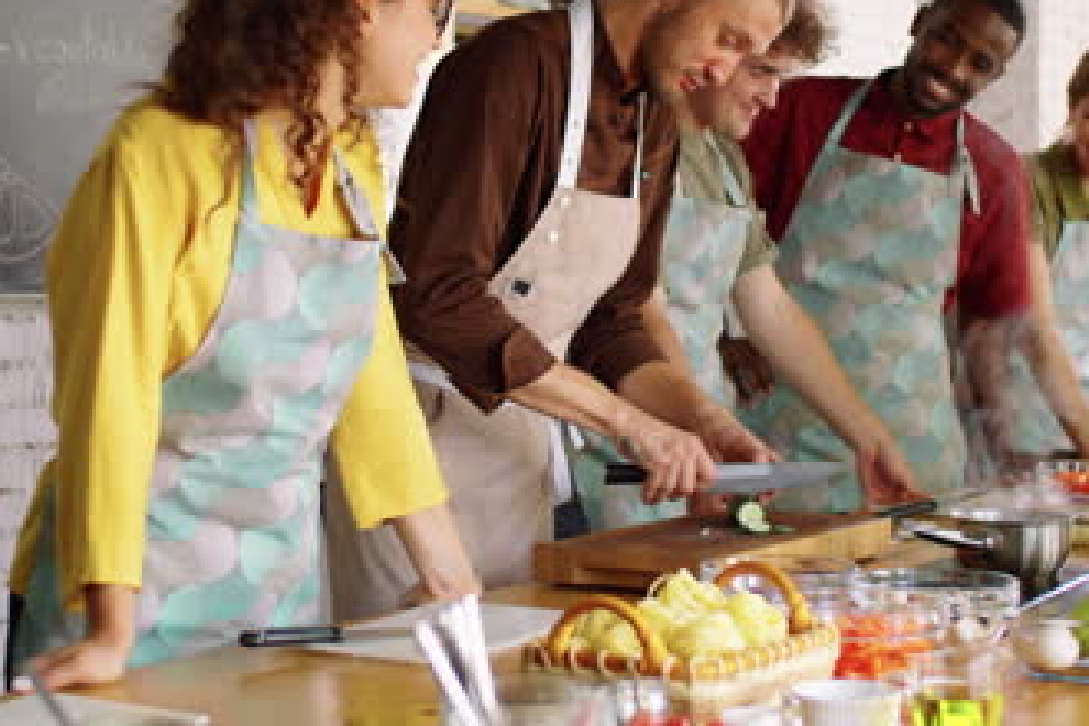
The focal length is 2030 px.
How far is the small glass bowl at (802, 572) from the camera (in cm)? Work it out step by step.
Edge pixels: (693, 572), (858, 576)
Physical size ≈ 17.9 cm
Size in pixels = √((858 − 693)² + (576 − 572)²) = 165 px
Distance = focal length × physical size / size in pixels = 2030 × 17.9 / 165 = 220.2 cm
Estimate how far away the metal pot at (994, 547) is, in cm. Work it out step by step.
Edge pixels: (910, 532), (1073, 539)
Physical size ≈ 20.0 cm
Size in pixels = √((1073 − 910)² + (539 − 532)²) = 163 px
Distance = focal length × physical size / size in pixels = 2030 × 20.0 / 163 = 249.1 cm
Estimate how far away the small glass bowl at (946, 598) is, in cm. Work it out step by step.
Edge pixels: (851, 597), (1019, 607)
Physical size ≈ 17.8 cm
Size in pixels = √((1019 − 851)² + (607 − 597)²) = 168 px
Distance = focal length × physical size / size in pixels = 2030 × 17.8 / 168 = 215.1 cm
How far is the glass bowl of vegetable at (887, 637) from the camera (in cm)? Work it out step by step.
Edge pixels: (836, 627), (942, 628)
Physical size ≈ 10.3 cm
Size in pixels = √((942 − 836)² + (628 − 627)²) = 106 px
Distance = focal length × physical size / size in pixels = 2030 × 10.3 / 106 = 197.3 cm
